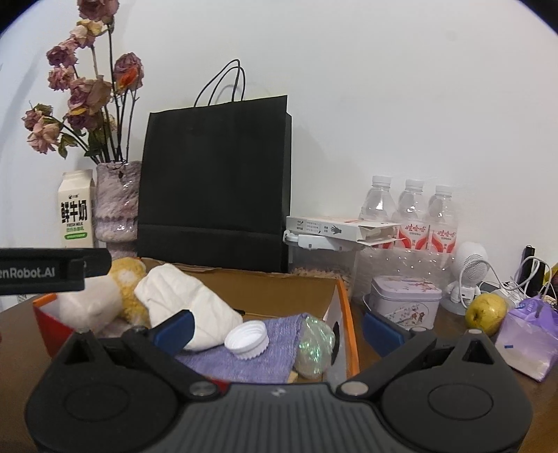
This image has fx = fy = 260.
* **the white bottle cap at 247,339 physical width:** 3.9 centimetres.
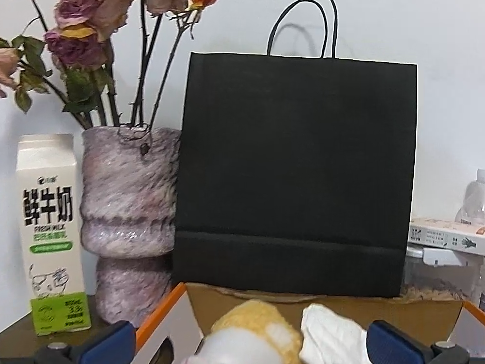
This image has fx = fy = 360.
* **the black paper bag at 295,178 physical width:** 25.1 centimetres.
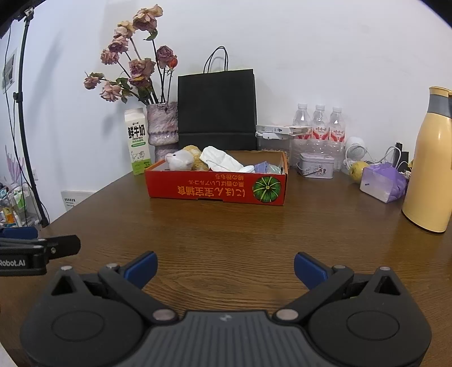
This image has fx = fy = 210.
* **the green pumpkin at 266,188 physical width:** 5.7 centimetres.
